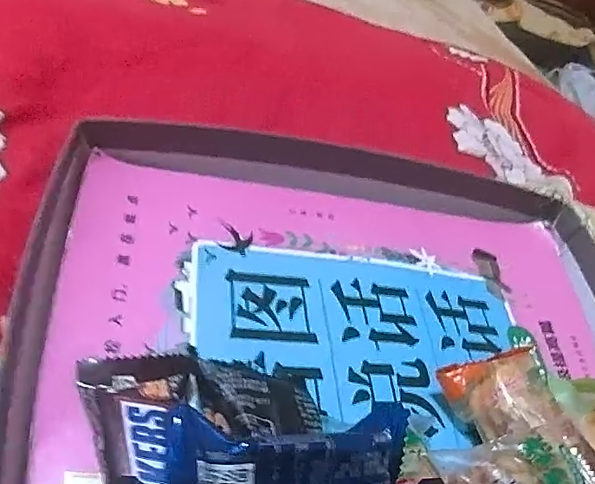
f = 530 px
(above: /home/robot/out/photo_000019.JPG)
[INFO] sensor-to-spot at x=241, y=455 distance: 11.5 centimeters
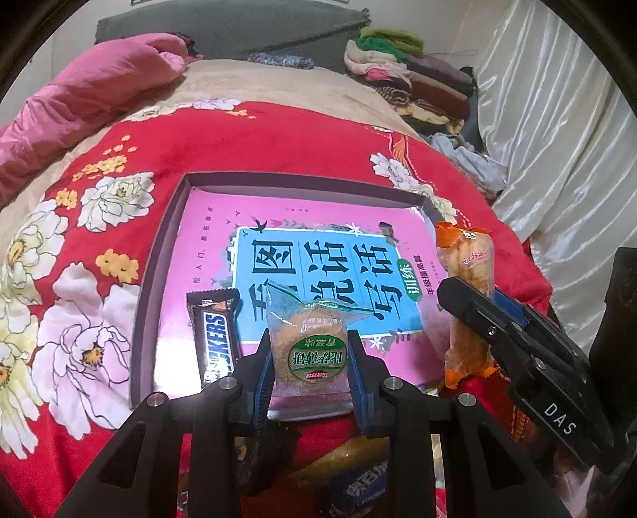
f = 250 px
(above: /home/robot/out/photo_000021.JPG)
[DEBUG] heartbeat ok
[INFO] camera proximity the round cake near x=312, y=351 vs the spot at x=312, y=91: the round cake near x=312, y=351
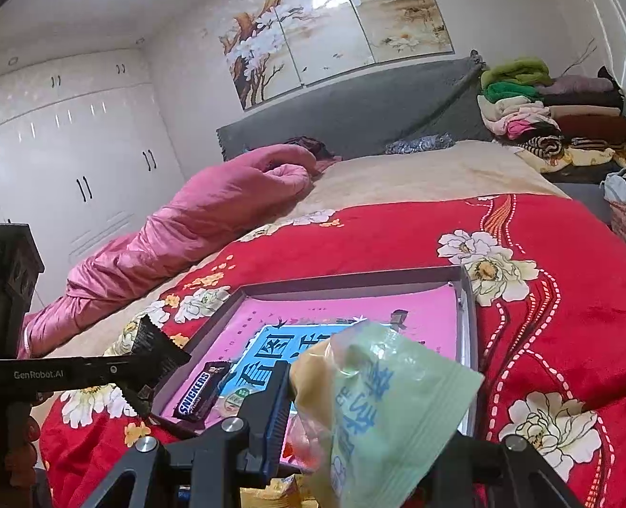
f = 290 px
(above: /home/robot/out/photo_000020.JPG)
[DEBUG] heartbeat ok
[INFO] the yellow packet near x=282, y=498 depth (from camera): 12.7 centimeters
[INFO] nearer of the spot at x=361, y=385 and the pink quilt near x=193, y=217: the spot at x=361, y=385
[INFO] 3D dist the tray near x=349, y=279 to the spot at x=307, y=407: 25.6 centimeters
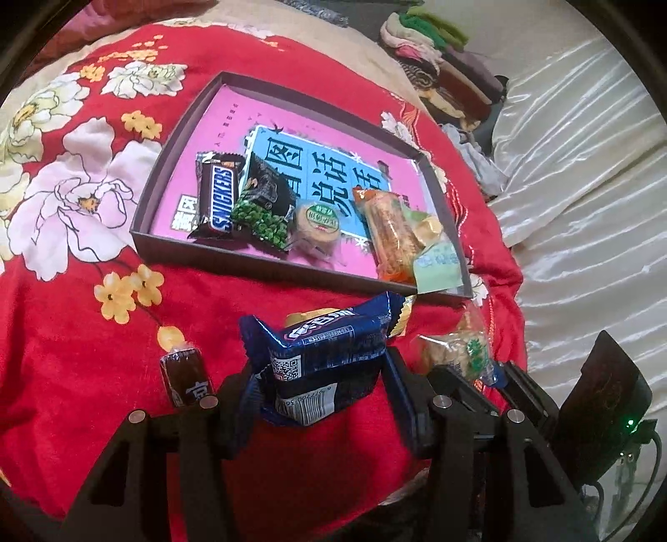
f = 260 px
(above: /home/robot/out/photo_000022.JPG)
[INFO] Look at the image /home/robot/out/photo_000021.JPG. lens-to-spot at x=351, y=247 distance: 24.5 centimeters
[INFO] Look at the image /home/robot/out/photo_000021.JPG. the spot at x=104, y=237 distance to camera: 16.2 centimeters
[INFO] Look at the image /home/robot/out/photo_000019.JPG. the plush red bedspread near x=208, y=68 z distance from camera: 38.2 centimeters
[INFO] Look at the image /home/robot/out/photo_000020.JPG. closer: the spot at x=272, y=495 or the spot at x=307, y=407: the spot at x=307, y=407
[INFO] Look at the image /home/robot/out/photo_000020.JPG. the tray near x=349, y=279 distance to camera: 34.5 centimeters
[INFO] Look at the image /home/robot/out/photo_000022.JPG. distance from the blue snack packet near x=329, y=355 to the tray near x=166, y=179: 16.6 centimeters
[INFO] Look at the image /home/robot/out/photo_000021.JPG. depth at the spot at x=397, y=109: 121.9 centimeters
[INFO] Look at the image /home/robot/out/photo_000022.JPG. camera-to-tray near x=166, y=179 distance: 14.9 centimeters
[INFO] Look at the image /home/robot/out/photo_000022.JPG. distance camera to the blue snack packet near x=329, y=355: 9.7 centimeters
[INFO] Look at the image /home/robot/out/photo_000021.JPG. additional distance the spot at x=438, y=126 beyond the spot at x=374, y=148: 85.6 centimeters
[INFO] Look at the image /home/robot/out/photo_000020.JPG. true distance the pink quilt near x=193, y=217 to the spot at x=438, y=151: 127.1 centimeters
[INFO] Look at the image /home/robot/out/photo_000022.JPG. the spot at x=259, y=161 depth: 16.4 centimeters
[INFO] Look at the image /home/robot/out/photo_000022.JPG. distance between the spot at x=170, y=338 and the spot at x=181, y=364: 2.6 centimeters
